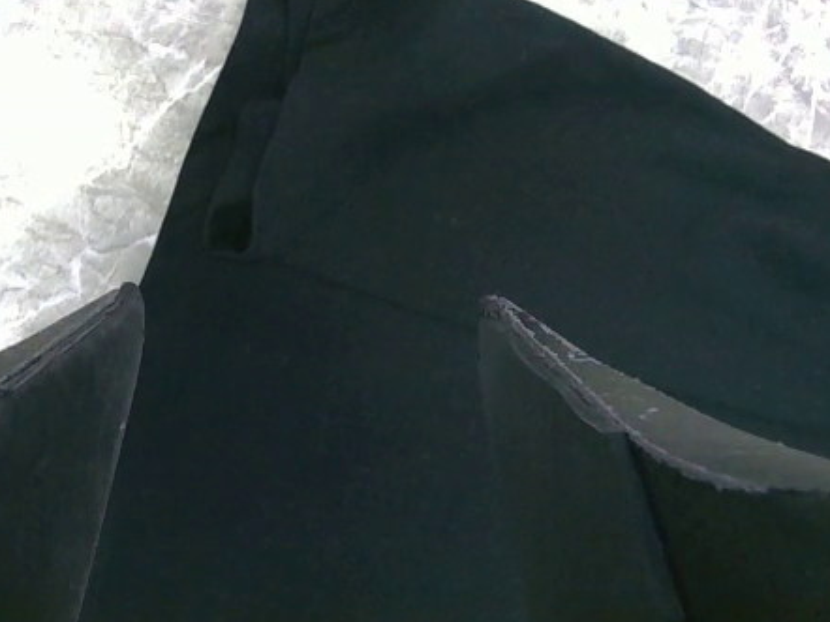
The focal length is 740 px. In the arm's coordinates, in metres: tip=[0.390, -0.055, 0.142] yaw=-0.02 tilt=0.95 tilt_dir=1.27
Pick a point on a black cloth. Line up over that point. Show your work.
Black cloth: pixel (421, 143)
Where the gripper would land: (195, 274)
Offset right in the image ≈ 0.087 m
Offset up in the image ≈ 0.052 m
Image right, in the arm's axes = (cos(yaw), sin(yaw)) = (cos(-0.02), sin(-0.02)) = (1.000, -0.020)
Image up, in the arm's axes = (-sin(yaw), cos(yaw)) = (0.020, 1.000)
Move = offset right × image right + offset up × image up = 0.087 × (1.000, -0.020) + 0.052 × (0.020, 1.000) = (0.088, 0.050) m
New position = tip + move = (0.390, -0.055) + (0.088, 0.050) = (0.478, -0.005) m
Length of the move = √(0.088² + 0.050²) = 0.101 m
Lined up before moving (within 0.02 m)? 0.101 ≥ 0.02, so no
